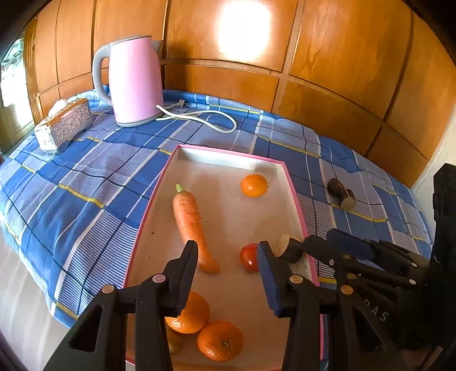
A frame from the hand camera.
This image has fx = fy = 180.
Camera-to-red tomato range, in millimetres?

170 mm.

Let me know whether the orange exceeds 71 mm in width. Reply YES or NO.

NO.

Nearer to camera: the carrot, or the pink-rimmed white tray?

The carrot.

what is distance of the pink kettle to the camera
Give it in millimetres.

299 mm.

